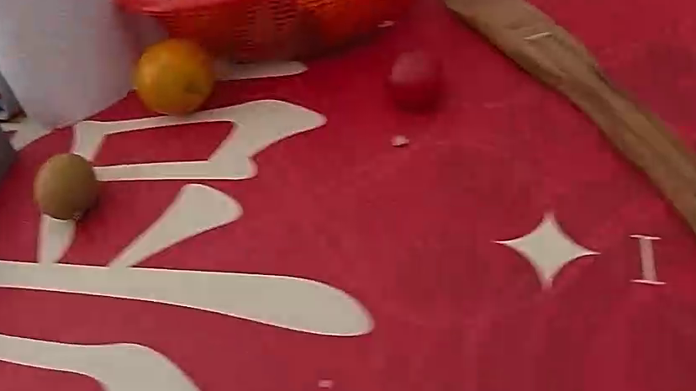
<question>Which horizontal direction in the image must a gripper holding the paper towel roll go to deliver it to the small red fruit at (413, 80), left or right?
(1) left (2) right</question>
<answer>(2) right</answer>
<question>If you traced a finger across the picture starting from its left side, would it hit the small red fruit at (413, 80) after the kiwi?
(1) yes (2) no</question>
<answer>(1) yes</answer>
